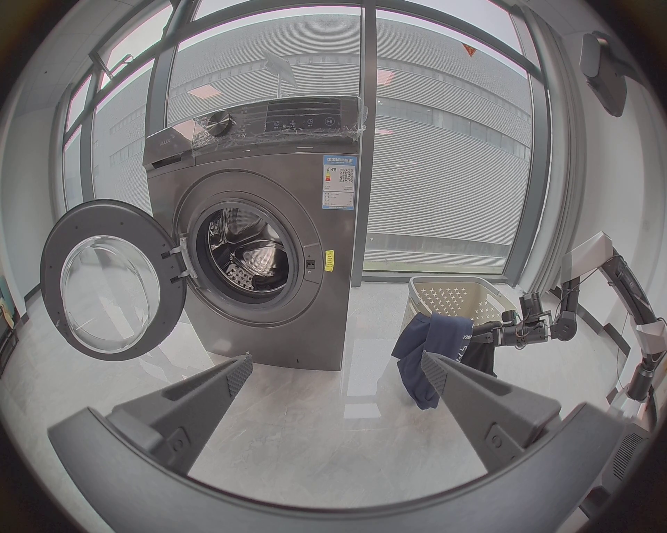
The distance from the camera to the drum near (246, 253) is 754 mm.
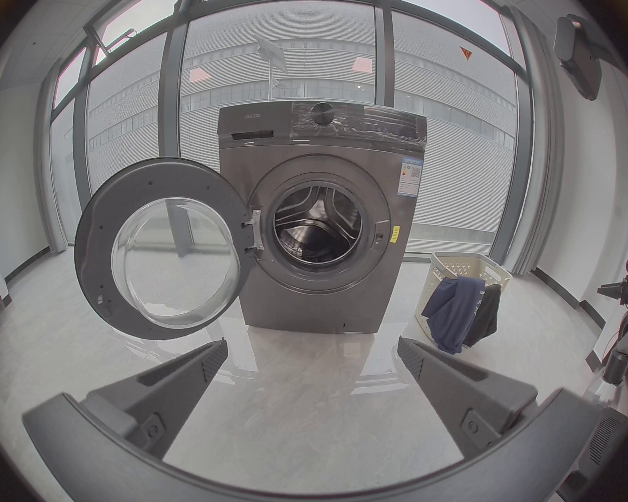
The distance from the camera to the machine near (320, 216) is 789 mm.
